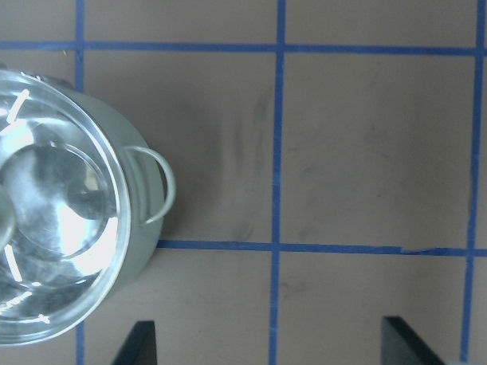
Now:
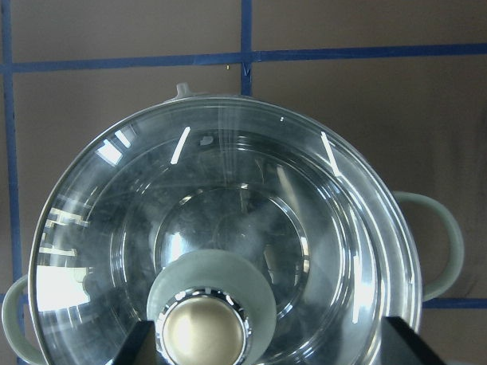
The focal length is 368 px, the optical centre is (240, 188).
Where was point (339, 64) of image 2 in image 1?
[151, 55]
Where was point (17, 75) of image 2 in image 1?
out of view
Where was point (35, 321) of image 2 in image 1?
out of view
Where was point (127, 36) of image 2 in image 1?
out of view
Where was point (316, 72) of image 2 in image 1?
[133, 60]
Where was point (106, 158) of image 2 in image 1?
out of view
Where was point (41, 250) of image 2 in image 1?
out of view
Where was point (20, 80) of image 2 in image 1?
out of view
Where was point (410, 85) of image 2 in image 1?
[205, 74]
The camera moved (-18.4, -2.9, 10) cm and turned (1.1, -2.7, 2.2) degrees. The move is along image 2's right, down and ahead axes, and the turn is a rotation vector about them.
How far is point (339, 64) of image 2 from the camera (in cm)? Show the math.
In image 1: (151, 55)
Lens distortion: small
With the camera's turn undone = (151, 55) rotated by (-1.1, 2.7, -2.2) degrees = (165, 67)
Disparity in x = 165 - 339 = -174 px
Pixels from centre = 165 - 240 = -75 px
Depth = (focal length * move right - pixels from centre * move ahead) / disparity = (368 * (-18.4) - (-75) * 10) / (-174) = (-6771.2 - (-750)) / (-174) = -6021.2 / (-174) = 34.6 cm
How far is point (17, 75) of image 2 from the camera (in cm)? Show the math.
In image 1: out of view, so can't triangulate
Estimated depth ~ 37.2 cm
